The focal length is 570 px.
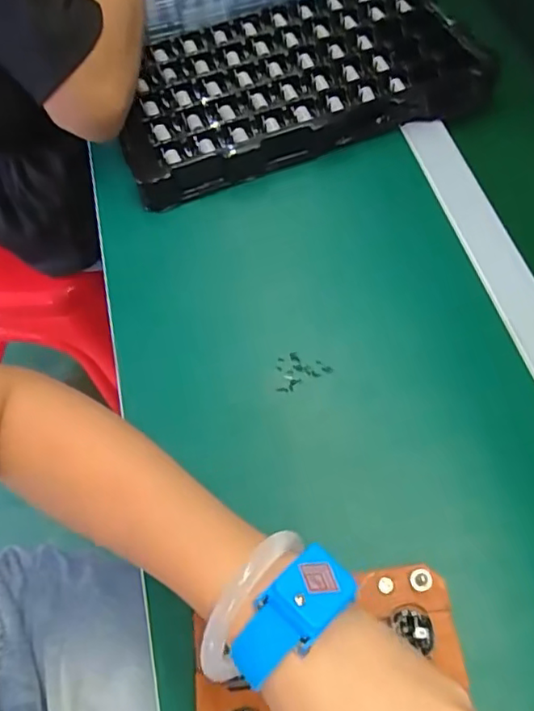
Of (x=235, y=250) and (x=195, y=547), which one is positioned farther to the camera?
(x=235, y=250)

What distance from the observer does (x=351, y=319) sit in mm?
449

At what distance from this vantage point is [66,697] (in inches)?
16.18

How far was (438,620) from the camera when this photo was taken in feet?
1.065

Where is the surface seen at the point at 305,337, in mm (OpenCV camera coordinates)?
(30, -14, 436)

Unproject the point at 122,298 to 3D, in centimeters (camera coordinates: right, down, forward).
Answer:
(-11.6, -4.7, 46.3)

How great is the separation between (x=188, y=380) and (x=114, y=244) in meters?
0.145

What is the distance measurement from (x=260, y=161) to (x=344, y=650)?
1.355 ft

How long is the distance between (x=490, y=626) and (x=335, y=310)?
246mm

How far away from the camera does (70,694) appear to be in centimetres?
41.1

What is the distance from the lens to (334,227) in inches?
19.21

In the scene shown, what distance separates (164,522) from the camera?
0.273 meters

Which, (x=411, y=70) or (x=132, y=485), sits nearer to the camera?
(x=132, y=485)

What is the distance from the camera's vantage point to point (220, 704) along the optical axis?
313 millimetres

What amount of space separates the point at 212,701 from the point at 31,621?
0.606 feet

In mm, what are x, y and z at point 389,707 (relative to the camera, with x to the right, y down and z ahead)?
(45, 130, 207)

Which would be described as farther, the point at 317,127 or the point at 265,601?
the point at 317,127

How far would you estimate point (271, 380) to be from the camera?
0.421m

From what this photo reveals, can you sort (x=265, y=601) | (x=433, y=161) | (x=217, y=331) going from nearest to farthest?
1. (x=265, y=601)
2. (x=217, y=331)
3. (x=433, y=161)

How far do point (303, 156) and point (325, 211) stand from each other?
6.4 cm

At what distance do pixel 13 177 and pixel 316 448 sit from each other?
462mm

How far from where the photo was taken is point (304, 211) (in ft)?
1.627

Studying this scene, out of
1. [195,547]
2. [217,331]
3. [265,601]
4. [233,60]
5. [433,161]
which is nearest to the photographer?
[265,601]
